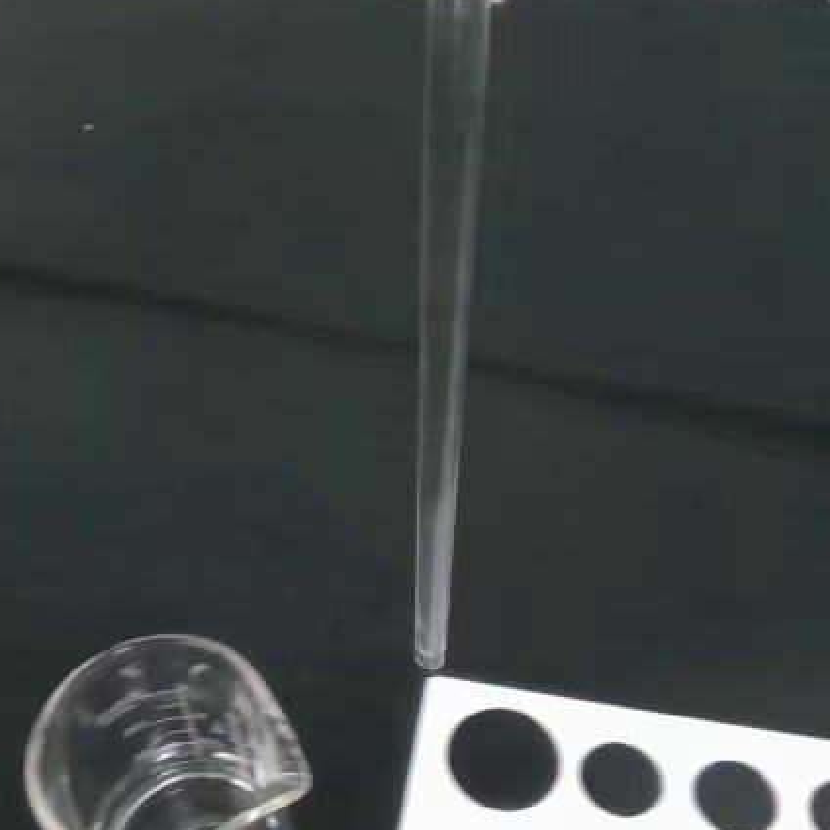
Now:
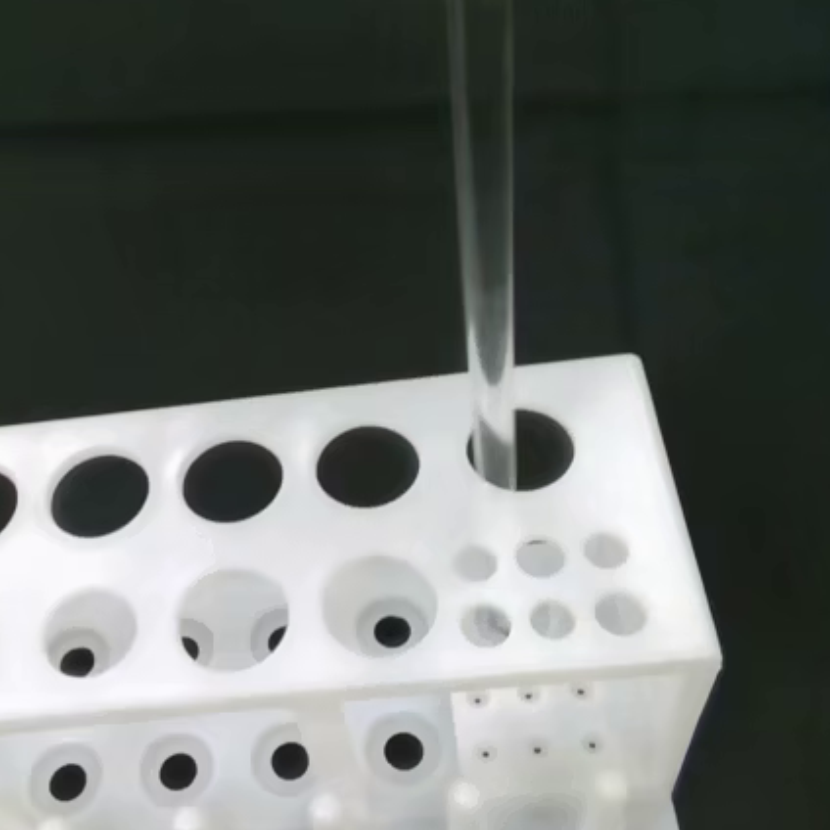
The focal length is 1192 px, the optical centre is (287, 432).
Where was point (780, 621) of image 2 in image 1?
out of view
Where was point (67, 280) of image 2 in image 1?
[660, 542]
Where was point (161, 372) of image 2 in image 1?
[755, 654]
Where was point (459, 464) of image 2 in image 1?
out of view
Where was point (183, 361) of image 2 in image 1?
[775, 648]
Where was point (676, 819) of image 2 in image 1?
out of view
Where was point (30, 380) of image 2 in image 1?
[629, 628]
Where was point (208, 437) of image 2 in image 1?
out of view
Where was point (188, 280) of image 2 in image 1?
[777, 571]
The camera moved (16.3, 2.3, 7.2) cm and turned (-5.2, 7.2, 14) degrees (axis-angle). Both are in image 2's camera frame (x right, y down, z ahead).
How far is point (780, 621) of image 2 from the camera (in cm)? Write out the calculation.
In image 1: out of view, so can't triangulate
Estimated depth: about 31.1 cm
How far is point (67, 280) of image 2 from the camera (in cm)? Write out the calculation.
In image 1: (660, 542)
Lens distortion: small
Without the rotation = (660, 542) rotated by (5.2, -7.2, -14) degrees = (504, 360)
Shift in x = 504 - 67 = 437 px
Pixels from centre = 504 - 287 = 217 px
Depth = (focal length * move right - pixels from centre * move ahead) / shift = (1192 * 16.3 - 217 * 7.2) / 437 = (19429.6 - 1562.4) / 437 = 17867.2 / 437 = 40.9 cm
